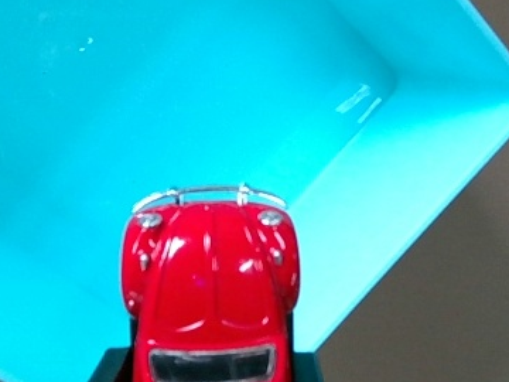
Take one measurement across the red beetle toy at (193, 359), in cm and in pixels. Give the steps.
Actual span ≈ 3.9 cm
Edges: (132, 359), (291, 359)
Span in pixels = 291 - 132 = 159 px
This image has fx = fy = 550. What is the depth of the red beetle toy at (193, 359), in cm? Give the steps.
Distance from the camera = focal length · actual span / span in pixels = 550 · 3.9 / 159 = 13.5 cm
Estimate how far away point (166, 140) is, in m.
0.310
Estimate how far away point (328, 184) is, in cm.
32.8
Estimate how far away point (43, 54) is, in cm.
28.2
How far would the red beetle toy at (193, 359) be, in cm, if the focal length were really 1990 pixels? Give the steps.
Distance from the camera = focal length · actual span / span in pixels = 1990 · 3.9 / 159 = 48.8 cm
